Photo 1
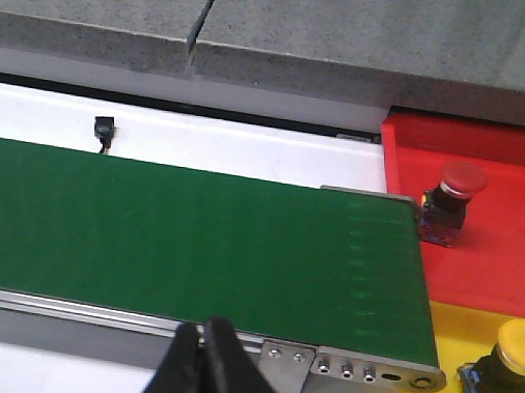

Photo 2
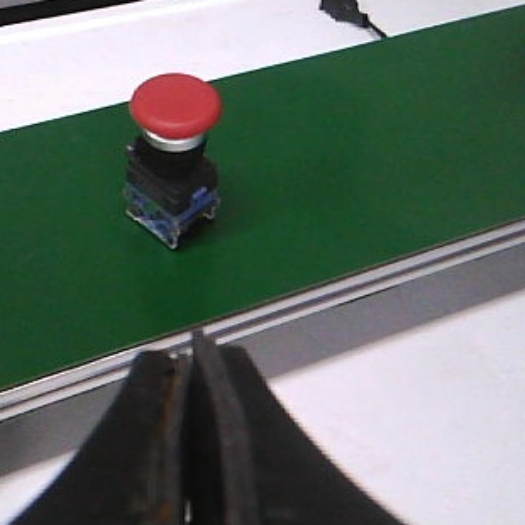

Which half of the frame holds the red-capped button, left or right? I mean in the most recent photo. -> Left.
